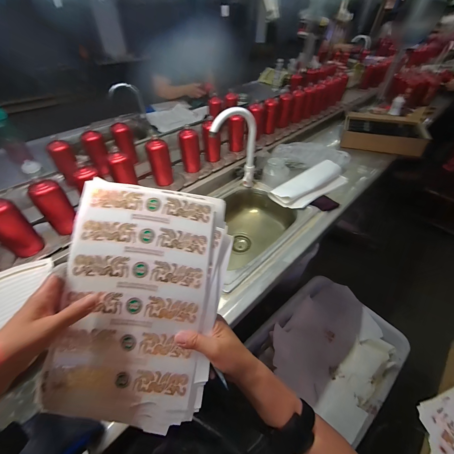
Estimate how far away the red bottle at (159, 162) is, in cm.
89.4
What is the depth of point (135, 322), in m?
0.314
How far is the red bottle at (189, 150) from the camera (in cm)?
97.3
